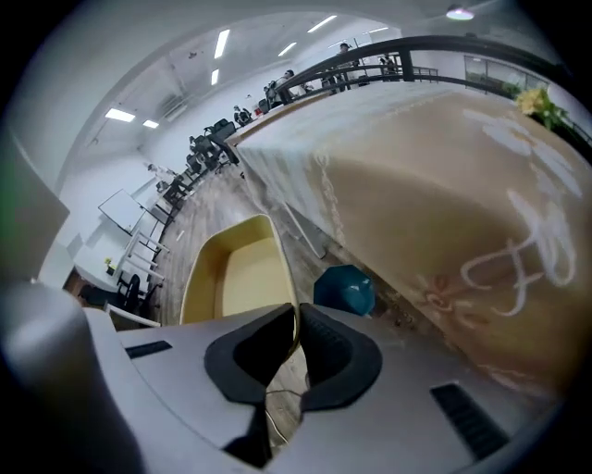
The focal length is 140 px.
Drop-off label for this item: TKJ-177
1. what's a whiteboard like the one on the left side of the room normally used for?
It's normally used for writing and drawing notes with dry-erase markers that can be wiped off.
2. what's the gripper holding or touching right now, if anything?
It's gripping the edge of a yellow, open-topped rectangular container.
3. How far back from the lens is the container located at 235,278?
Approximately 166 mm.
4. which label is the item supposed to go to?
TKJ-177
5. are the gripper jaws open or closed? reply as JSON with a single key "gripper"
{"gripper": "closed"}
